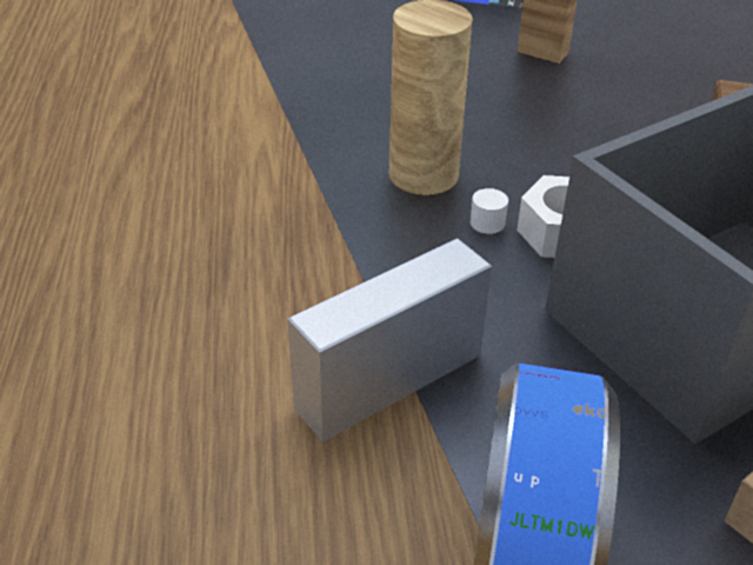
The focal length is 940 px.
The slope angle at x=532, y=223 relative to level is 90°.
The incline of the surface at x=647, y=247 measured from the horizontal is 90°.
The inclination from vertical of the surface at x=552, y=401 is 82°.
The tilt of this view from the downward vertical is 48°.
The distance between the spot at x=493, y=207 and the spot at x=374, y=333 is 135 mm.
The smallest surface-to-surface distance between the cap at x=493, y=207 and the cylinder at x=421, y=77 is 24 mm.
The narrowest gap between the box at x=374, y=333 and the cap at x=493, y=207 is 70 mm.
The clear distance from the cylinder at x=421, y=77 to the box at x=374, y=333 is 98 mm.
